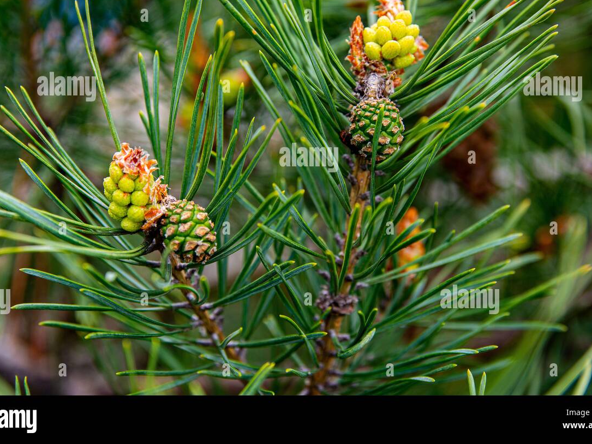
> The spot at pixel (335, 304) — depth?
A: 25.6 in B: 13.9 in C: 7.6 in
C
> Report the depth value at the spot at pixel (159, 209).
A: 6.7 in B: 10.0 in
A
> Is the separation between the brown woody stem @ (345, 288) and the camera under 10 in?
A: No B: Yes
B
